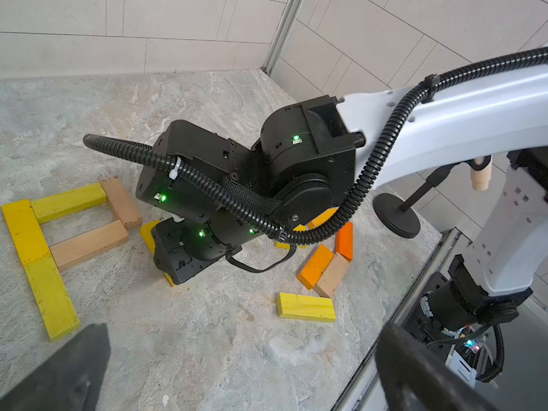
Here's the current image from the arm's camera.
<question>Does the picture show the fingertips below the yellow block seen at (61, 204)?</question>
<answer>yes</answer>
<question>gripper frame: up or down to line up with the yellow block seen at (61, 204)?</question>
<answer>down</answer>
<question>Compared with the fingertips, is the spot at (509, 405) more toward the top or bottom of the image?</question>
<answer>bottom</answer>
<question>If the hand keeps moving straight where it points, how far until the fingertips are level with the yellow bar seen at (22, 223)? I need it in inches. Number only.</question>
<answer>8.5</answer>
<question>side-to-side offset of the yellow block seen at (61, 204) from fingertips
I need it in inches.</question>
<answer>left 9.5</answer>
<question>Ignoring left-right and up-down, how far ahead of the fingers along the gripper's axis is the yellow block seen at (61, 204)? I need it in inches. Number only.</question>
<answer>10.1</answer>
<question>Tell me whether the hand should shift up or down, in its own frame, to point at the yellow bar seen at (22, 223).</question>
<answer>down</answer>
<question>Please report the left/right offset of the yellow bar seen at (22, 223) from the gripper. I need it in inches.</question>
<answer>left 10.5</answer>
